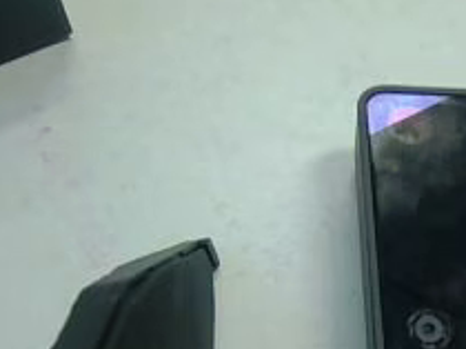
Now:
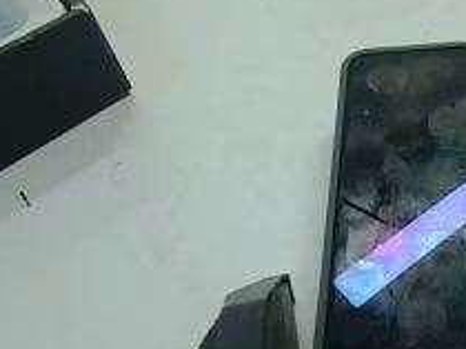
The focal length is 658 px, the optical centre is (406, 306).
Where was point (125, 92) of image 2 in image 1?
[64, 36]
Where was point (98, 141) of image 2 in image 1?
[26, 94]
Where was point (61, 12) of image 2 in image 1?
out of view
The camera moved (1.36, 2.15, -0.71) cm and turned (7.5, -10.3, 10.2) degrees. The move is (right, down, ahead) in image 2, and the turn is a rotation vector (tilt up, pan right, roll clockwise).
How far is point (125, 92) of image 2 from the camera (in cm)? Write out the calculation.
Same point in image 1: (64, 36)
Lens distortion: small
Without the rotation = (64, 36) rotated by (-7.5, 10.3, -10.2) degrees = (182, 195)
Parallax in y = 195 − 92 = 103 px
Pixels from centre = 195 − 306 = -111 px
Depth = (focal length × move down − pixels from centre × move ahead) / parallax = (658 × 2.15 − (-111) × (-0.71)) / 103 = (1414.7 − 78.81) / 103 = 1335.89 / 103 = 13.0 cm
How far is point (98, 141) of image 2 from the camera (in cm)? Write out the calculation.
Same point in image 1: (26, 94)
Lens distortion: small
Without the rotation = (26, 94) rotated by (-7.5, 10.3, -10.2) degrees = (157, 251)
Parallax in y = 251 − 141 = 110 px
Pixels from centre = 251 − 306 = -55 px
Depth = (focal length × move down − pixels from centre × move ahead) / parallax = (658 × 2.15 − (-55) × (-0.71)) / 110 = (1414.7 − 39.05) / 110 = 1375.65 / 110 = 12.5 cm
